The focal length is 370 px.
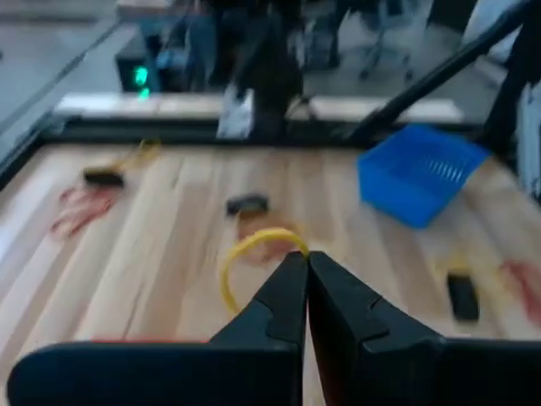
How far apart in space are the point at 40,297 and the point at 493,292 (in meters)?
0.464

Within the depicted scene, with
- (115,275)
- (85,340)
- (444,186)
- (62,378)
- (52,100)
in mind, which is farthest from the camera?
(52,100)

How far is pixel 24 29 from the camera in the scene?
12.467 ft

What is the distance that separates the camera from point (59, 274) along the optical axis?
0.388 m

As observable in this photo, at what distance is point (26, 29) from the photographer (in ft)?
12.475

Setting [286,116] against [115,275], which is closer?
[115,275]

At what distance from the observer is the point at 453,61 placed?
49.5 centimetres

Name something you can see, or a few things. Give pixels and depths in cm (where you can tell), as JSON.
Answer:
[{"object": "blue basket", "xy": [422, 173], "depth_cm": 53.6}, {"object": "yellow rubber band", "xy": [255, 250]}]

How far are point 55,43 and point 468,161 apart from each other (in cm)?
412.1

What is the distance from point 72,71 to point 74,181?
3.047 metres

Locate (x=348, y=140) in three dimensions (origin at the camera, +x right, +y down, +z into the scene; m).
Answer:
(0.124, -0.099, 0.578)

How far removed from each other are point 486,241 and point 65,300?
1.546 ft

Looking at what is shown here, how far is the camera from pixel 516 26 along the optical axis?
0.465 metres

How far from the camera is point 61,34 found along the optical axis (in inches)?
147.26

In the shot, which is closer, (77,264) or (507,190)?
(77,264)

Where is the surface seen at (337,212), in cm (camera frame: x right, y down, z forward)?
(8.7, 1.2, 47.1)

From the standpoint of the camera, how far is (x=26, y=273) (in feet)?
1.274

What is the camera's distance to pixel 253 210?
1.521ft
